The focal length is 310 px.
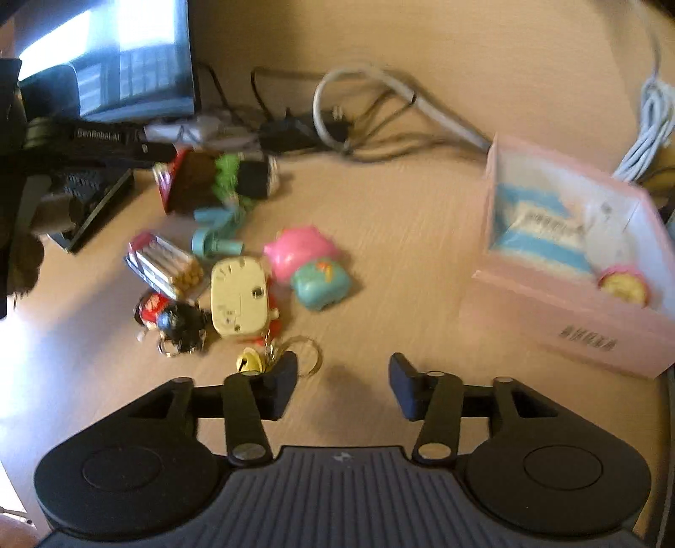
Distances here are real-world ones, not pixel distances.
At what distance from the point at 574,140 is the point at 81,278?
0.59m

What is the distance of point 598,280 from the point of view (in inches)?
7.77

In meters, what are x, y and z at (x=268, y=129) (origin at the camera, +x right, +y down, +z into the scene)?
(-0.097, -0.195, 0.360)

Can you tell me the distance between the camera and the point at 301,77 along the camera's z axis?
357mm

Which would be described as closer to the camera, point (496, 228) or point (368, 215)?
point (496, 228)

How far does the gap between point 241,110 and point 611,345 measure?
53.0 centimetres

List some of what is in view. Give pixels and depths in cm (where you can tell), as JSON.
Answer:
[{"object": "keyring", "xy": [240, 297]}, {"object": "striped packet", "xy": [162, 265], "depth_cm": 23.1}, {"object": "pink box", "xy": [590, 311], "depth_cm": 16.3}]

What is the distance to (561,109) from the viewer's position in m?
0.26

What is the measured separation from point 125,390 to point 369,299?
0.20m

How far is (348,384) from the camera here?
7.81 inches

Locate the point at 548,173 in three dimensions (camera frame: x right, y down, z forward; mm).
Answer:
(214, -117, 272)

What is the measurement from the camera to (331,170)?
1.139 ft

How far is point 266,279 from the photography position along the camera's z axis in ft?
0.83

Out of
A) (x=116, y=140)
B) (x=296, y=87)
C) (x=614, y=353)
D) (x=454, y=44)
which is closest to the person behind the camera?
(x=116, y=140)

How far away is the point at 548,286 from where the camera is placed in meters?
0.17

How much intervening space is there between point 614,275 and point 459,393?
0.22m

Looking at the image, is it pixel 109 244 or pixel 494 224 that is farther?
pixel 109 244

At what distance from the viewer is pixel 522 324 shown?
201mm
